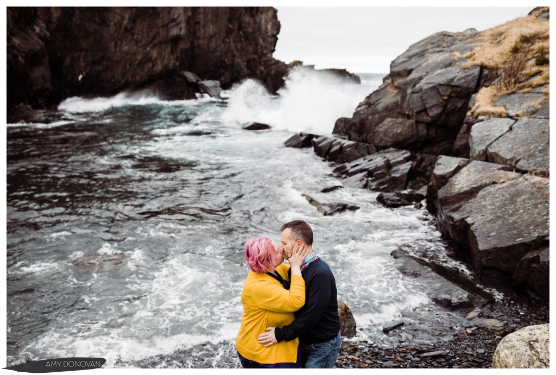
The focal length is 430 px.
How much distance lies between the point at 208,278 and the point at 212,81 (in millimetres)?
52347

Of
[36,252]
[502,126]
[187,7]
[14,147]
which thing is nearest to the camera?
[36,252]

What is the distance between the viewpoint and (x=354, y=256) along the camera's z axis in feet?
33.8

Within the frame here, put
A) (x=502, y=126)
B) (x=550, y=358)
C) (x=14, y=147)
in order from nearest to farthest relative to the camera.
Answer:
(x=550, y=358) < (x=502, y=126) < (x=14, y=147)

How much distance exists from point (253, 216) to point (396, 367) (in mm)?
8103

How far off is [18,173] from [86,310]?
37.9 feet

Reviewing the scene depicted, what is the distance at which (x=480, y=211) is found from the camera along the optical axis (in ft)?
31.4

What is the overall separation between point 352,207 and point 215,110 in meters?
30.5

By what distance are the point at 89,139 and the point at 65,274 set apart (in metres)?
18.1

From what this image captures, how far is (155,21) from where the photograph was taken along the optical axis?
152 feet

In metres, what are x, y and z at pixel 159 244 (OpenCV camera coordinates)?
(-3.04, 1.47, 10.99)

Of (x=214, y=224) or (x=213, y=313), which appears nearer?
(x=213, y=313)

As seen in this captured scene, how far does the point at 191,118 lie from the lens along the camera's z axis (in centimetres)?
3688

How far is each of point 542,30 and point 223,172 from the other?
1535 centimetres

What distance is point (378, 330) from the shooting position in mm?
7145

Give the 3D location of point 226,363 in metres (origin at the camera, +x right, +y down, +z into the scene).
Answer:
(-0.77, 2.64, 6.40)

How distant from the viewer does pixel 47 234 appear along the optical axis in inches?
446

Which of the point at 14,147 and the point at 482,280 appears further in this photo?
the point at 14,147

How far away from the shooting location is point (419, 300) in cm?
808

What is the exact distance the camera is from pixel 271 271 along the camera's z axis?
3664 mm

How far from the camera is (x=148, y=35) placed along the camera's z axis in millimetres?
46438

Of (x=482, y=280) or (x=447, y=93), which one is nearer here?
(x=482, y=280)

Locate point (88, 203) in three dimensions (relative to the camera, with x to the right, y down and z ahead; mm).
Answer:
(-6209, 517, 14023)
